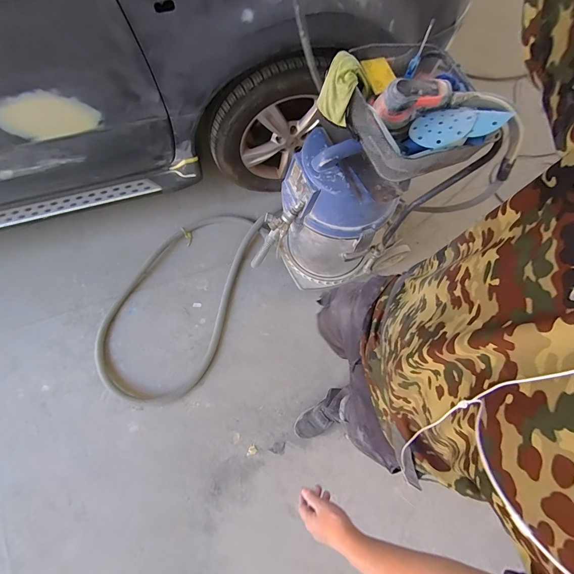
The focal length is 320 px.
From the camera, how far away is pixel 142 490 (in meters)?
1.24

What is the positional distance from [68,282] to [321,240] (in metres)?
1.20

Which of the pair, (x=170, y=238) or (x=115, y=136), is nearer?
(x=115, y=136)

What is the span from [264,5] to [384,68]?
1.210ft

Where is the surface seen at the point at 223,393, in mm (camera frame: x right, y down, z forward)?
(-269, 451, 1348)

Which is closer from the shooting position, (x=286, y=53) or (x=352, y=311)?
(x=352, y=311)

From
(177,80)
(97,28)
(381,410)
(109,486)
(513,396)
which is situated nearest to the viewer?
(513,396)

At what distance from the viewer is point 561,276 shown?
20.7 cm

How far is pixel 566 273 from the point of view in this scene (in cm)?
20.4

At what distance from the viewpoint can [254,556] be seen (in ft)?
3.88

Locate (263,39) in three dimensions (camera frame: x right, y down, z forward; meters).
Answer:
(-0.069, -0.723, 0.927)

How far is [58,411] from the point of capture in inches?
50.90

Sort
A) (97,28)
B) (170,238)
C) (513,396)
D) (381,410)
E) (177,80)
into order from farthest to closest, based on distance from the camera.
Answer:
(170,238)
(177,80)
(97,28)
(381,410)
(513,396)

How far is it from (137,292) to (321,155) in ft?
3.48

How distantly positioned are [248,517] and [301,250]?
104.5 cm

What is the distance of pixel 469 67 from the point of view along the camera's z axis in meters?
1.57

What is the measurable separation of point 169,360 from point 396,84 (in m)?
1.28

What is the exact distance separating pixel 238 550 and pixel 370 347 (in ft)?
3.67

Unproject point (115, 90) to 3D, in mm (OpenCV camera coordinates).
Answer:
(-502, -576, 932)

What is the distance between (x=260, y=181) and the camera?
151.1cm

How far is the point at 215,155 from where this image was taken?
132.0cm

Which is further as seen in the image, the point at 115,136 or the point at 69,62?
the point at 115,136

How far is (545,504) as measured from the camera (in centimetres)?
20.5
